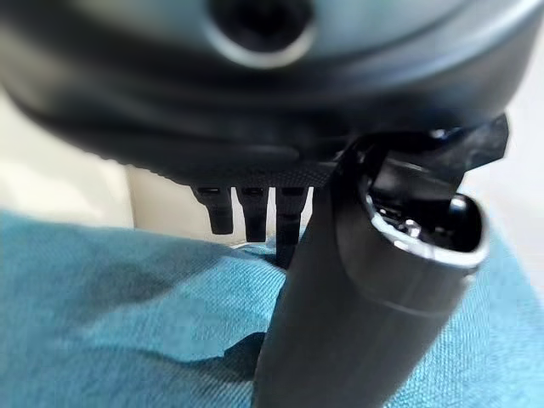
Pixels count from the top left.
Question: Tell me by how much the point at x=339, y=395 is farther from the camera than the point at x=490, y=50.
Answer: 4.7cm

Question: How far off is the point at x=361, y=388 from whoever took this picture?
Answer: 9.0cm

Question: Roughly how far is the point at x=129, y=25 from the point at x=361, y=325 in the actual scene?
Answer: 8.6cm

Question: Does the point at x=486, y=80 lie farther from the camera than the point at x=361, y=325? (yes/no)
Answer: No

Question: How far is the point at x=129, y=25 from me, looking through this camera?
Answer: 4.2cm

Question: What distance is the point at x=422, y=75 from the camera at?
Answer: 4.9cm

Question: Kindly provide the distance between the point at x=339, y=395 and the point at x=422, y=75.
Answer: 10.2cm

